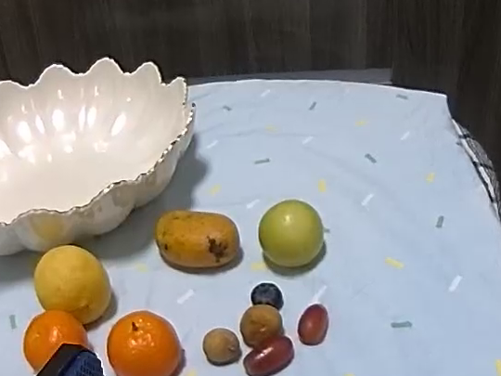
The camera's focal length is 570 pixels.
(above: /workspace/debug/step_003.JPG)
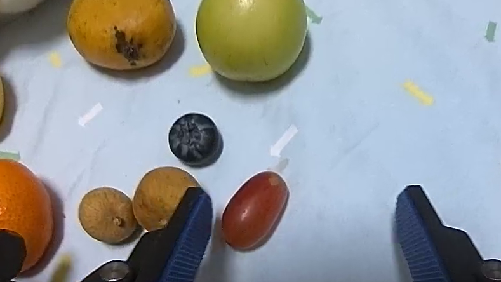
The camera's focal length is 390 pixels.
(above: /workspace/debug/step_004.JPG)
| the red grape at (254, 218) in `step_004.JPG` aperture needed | 0.019 m. |
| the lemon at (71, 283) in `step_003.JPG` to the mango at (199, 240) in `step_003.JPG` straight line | 0.097 m. |
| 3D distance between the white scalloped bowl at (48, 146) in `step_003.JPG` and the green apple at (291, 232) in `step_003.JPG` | 0.321 m. |
